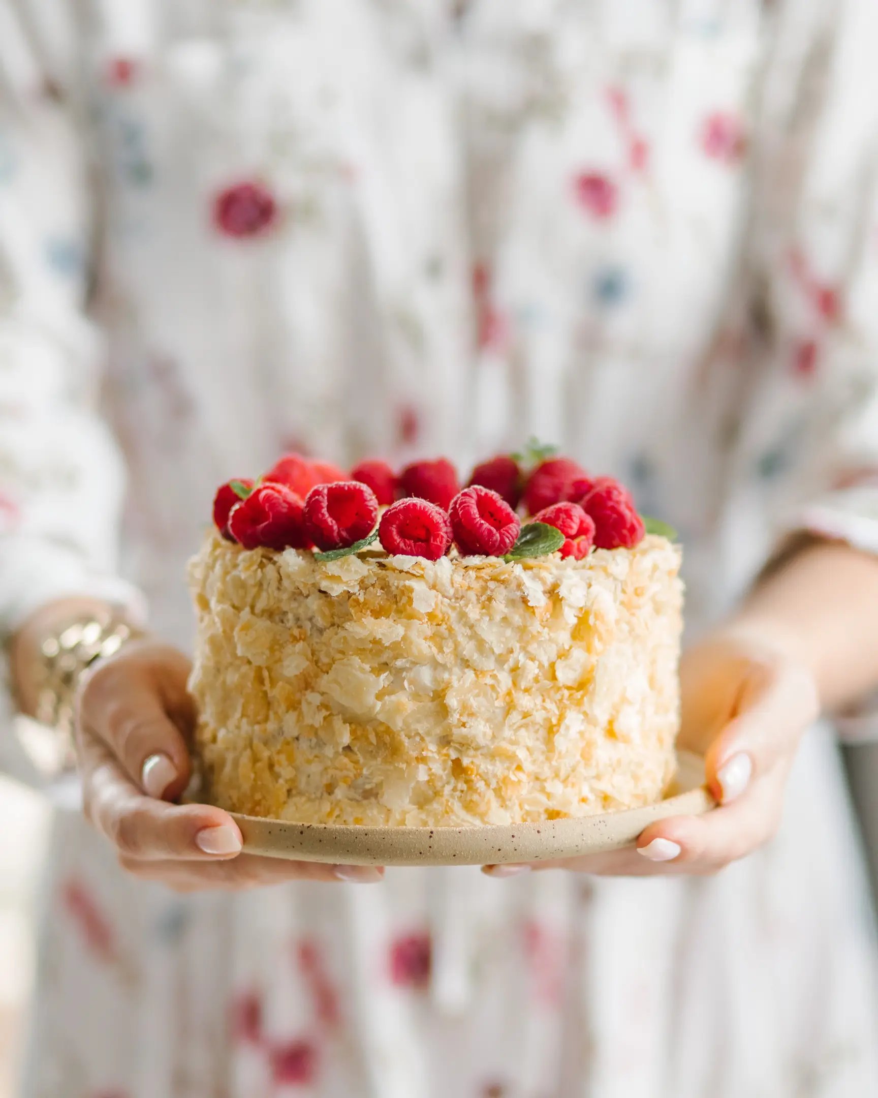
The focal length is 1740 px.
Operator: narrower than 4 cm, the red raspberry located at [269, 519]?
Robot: Yes
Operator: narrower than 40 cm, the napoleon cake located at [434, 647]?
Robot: Yes
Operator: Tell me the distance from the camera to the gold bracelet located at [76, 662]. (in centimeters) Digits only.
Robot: 68
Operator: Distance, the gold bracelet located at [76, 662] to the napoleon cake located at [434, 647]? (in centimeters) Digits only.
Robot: 18
